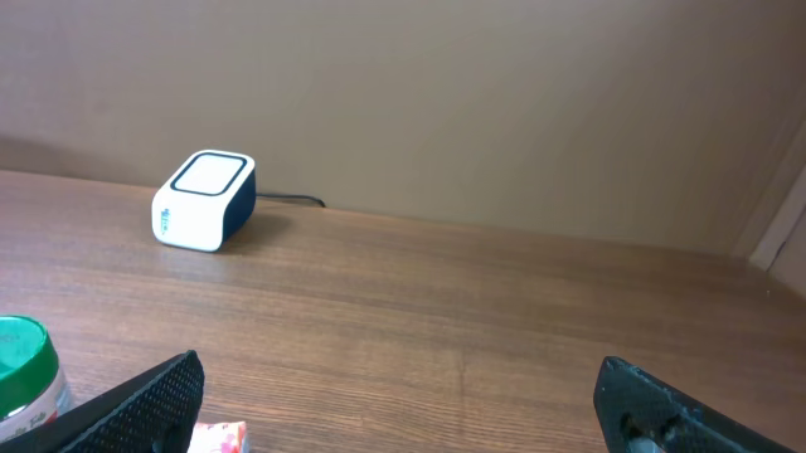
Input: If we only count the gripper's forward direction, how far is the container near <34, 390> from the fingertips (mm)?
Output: 86
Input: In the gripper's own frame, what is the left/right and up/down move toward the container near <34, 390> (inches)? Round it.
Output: 8 left, 4 down
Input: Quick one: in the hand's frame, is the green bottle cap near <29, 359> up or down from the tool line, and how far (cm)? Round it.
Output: 8 down
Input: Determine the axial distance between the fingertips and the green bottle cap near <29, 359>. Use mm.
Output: 91
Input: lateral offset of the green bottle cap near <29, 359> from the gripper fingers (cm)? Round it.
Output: 19 left
